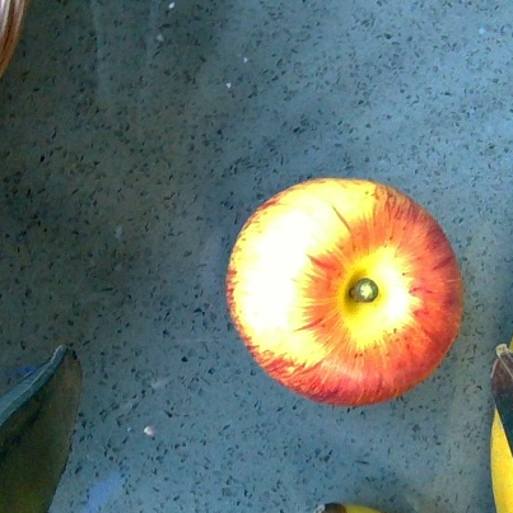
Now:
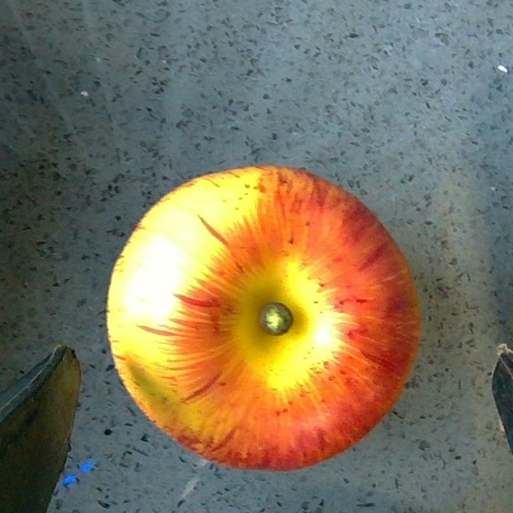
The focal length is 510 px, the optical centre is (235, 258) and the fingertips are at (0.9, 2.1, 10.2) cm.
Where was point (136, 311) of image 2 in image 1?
[269, 260]
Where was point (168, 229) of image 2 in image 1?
[307, 209]
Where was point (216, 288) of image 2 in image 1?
[335, 257]
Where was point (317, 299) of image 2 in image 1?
[398, 283]
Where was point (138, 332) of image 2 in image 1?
[268, 275]
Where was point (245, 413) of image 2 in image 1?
[333, 350]
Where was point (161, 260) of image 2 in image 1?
[300, 229]
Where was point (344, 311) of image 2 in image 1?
[415, 295]
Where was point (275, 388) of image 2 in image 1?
[356, 338]
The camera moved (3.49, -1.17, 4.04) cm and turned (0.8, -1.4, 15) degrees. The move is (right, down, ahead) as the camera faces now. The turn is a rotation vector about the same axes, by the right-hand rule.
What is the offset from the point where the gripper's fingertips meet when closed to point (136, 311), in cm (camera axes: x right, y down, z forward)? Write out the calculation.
In image 1: (269, 260)
Lens distortion: small
With the camera's turn undone = (269, 260) rotated by (-0.8, 1.4, -15) degrees = (282, 257)
Disparity in x = 282 - 136 = 146 px
Pixels from centre = 282 - 235 = 47 px
Depth = (focal length * move right - pixels from centre * move ahead) / disparity = (510 * 3.49 - 47 * 4.04) / 146 = (1779.9 - 189.88) / 146 = 1590.02 / 146 = 10.9 cm
Right of the camera = (x - centre x) * depth / focal length = (136 - 235) * 10.9 / 510 = -2.1 cm
Down from the camera = (y - centre y) * depth / focal length = (311 - 258) * 10.9 / 510 = 1.1 cm
Offset = (right, down, depth) - fingertips = (-2.1, 1.1, 10.9) - (0.9, 2.1, 10.2) = (-3.0, -1.0, 0.7) cm
Would the fingertips close on that exact spot? maybe
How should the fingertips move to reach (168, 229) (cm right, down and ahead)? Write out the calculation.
In image 1: (307, 209)
Lens distortion: small
With the camera's turn undone = (307, 209) rotated by (-0.8, 1.4, -15) degrees = (305, 197)
Disparity in x = 305 - 168 = 137 px
Pixels from centre = 305 - 235 = 70 px
Depth = (focal length * move right - pixels from centre * move ahead) / disparity = (510 * 3.49 - 70 * 4.04) / 137 = (1779.9 - 282.8) / 137 = 1497.1 / 137 = 10.9 cm
Right of the camera = (x - centre x) * depth / focal length = (168 - 235) * 10.9 / 510 = -1.4 cm
Down from the camera = (y - centre y) * depth / focal length = (229 - 258) * 10.9 / 510 = -0.6 cm
Offset = (right, down, depth) - fingertips = (-1.4, -0.6, 10.9) - (0.9, 2.1, 10.2) = (-2.3, -2.7, 0.7) cm
Would the fingertips close on that exact spot? no
